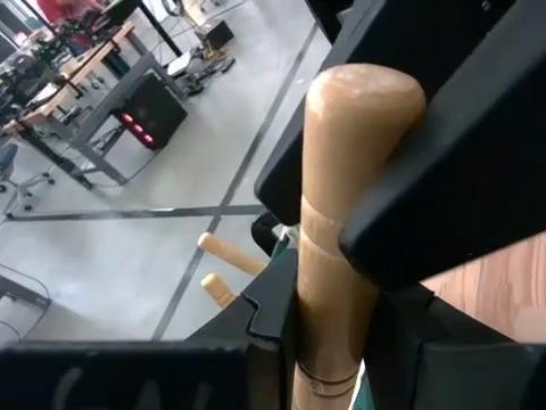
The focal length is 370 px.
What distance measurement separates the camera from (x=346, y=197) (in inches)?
2.37

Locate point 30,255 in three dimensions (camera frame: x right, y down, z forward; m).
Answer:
(-2.205, 0.461, 3.441)

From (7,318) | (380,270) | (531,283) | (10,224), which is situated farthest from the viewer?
(10,224)

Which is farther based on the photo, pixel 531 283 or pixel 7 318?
pixel 7 318

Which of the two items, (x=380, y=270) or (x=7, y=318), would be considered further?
(x=7, y=318)

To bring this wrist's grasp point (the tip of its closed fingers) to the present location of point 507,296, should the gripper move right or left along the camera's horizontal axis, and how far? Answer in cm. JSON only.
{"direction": "right", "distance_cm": 21.9}

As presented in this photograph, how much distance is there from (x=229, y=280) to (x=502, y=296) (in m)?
1.596

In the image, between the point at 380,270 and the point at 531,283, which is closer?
the point at 380,270

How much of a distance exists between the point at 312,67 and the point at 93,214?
7.436 ft

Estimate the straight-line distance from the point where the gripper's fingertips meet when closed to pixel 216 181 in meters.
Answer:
2.499

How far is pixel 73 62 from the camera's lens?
3142 millimetres

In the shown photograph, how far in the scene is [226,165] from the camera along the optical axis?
2.646m

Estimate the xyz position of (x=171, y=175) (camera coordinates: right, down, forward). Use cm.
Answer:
(-81.8, -23.4, 302.6)

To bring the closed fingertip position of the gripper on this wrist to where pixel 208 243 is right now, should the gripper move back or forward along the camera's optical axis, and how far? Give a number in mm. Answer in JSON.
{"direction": "forward", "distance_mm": 255}

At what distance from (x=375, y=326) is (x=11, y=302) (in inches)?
133.35

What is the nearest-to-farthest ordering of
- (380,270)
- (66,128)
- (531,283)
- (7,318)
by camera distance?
1. (380,270)
2. (531,283)
3. (7,318)
4. (66,128)

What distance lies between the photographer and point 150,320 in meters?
2.000

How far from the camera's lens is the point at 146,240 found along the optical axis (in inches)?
101.45

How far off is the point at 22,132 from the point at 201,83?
5.770 ft

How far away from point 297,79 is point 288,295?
10.012ft

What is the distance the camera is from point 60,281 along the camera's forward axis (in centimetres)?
283.7

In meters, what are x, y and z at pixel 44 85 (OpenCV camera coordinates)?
(-1.831, -0.957, 3.047)

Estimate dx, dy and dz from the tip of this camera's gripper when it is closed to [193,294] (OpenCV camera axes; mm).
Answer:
(-426, 446, 1832)

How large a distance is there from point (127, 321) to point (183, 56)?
3347 millimetres

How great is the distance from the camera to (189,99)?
3968mm

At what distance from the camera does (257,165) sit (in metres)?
2.422

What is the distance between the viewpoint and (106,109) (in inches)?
126.45
